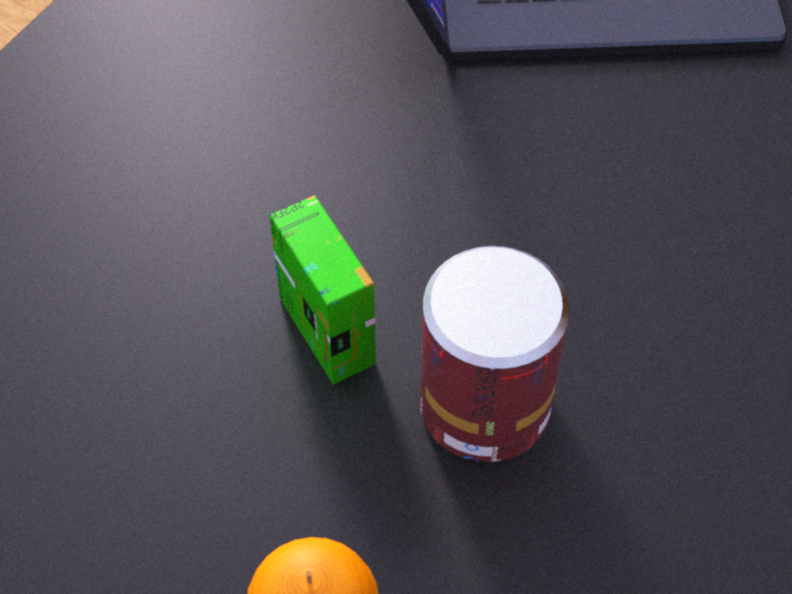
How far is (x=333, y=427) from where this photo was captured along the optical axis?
76.8cm

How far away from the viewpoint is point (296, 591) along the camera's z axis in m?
0.651

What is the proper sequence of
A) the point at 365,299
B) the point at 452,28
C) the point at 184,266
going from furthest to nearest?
1. the point at 452,28
2. the point at 184,266
3. the point at 365,299

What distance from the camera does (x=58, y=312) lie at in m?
0.811

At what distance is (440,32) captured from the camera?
2.954 feet

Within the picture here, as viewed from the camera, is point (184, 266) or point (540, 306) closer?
point (540, 306)

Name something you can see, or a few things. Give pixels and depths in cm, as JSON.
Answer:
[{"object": "box", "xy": [324, 289], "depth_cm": 71.9}]

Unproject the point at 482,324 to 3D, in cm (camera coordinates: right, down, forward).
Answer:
(4.3, 1.4, 67.6)

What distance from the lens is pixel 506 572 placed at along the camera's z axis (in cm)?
72.0

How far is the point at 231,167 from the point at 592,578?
34.9 cm

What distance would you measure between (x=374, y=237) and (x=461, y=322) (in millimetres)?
179

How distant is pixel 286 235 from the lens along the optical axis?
0.738 meters

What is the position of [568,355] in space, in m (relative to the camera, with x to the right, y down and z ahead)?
(0.101, 0.034, 0.795)

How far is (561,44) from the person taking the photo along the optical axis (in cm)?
91.6

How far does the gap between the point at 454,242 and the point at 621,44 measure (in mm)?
196

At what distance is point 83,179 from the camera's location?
2.845 ft

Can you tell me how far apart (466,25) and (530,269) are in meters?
0.288

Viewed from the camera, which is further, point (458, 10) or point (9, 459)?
point (458, 10)
